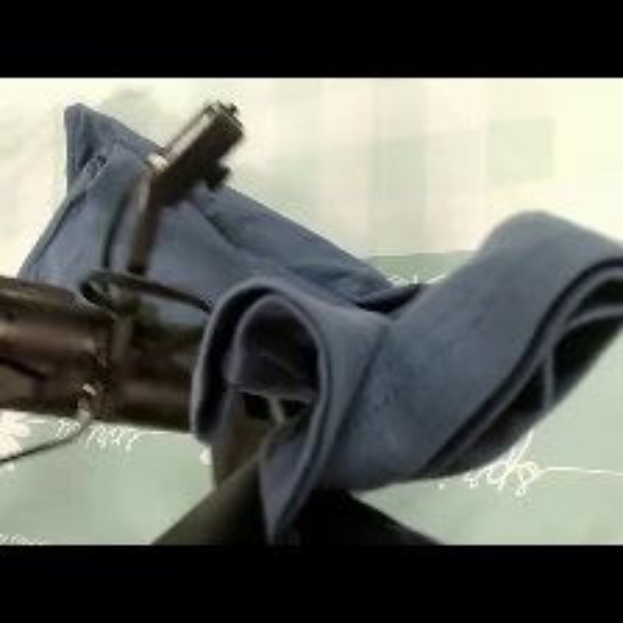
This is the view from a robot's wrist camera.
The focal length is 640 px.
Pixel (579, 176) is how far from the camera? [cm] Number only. 38.4
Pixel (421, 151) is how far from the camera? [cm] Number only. 43.1
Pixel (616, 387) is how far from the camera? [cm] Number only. 36.9
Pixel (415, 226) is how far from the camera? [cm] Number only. 43.2
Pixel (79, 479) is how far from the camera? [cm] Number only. 57.1
